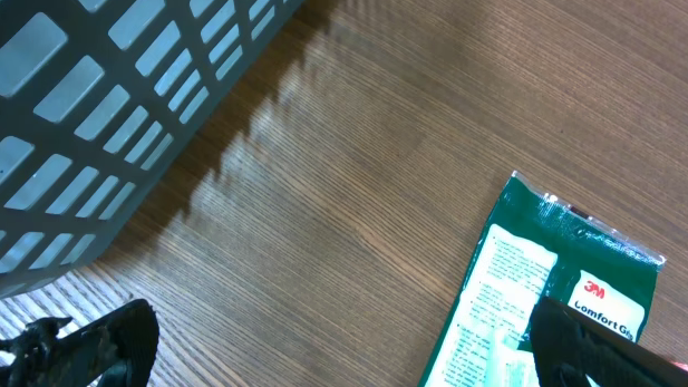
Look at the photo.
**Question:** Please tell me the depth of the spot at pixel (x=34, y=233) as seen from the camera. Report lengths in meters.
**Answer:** approximately 0.161 m

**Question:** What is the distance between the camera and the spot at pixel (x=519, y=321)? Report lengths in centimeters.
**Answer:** approximately 25.0 cm

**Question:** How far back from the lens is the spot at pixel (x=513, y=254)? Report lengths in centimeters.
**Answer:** approximately 26.2 cm

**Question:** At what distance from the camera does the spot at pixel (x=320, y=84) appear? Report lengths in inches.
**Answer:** approximately 11.6 in

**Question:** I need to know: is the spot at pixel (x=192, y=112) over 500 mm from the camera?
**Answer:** no

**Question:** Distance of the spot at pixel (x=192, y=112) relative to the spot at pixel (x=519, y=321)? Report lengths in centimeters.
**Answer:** approximately 26.2 cm

